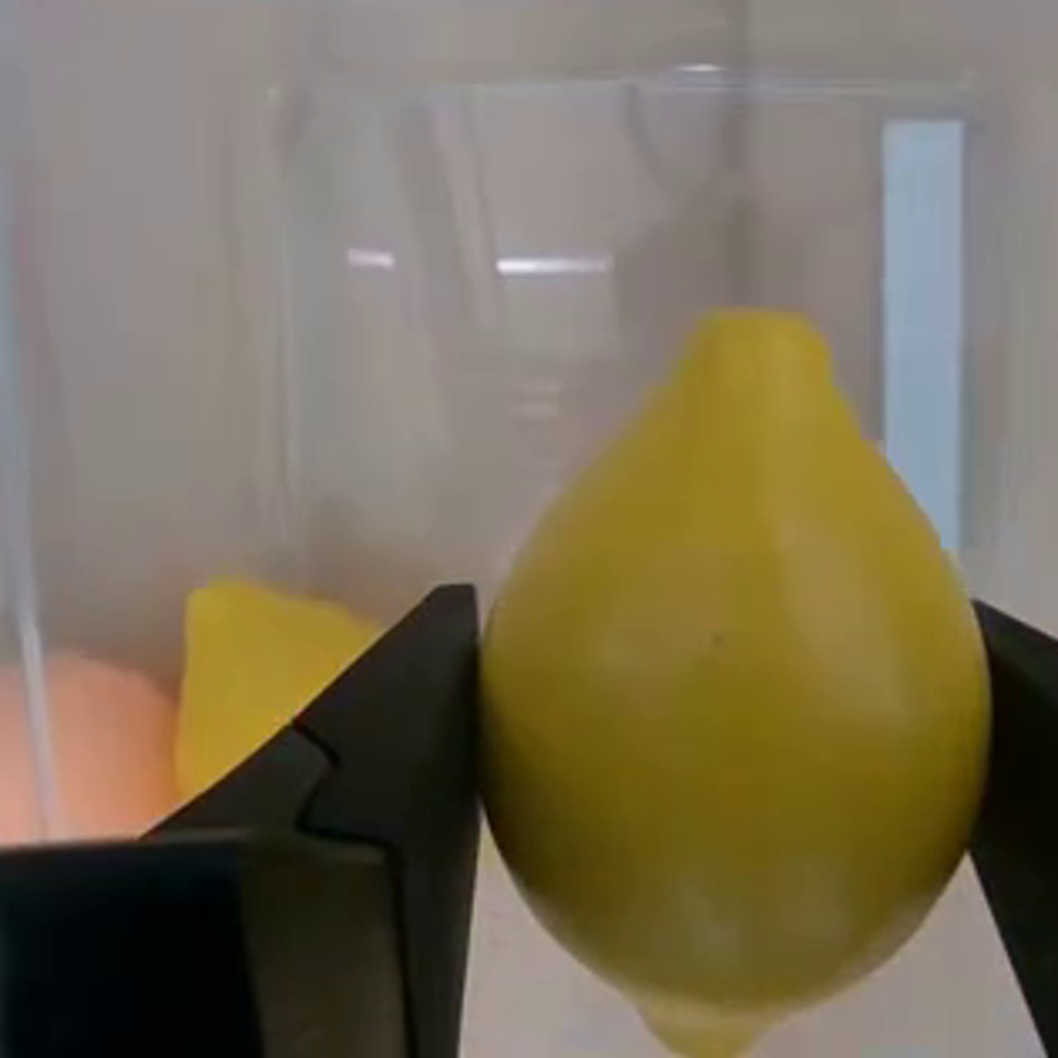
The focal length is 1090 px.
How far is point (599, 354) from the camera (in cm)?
18.1
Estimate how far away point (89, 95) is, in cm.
18.2
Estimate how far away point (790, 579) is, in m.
0.081
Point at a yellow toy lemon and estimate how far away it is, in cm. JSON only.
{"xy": [733, 643], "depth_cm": 8.0}
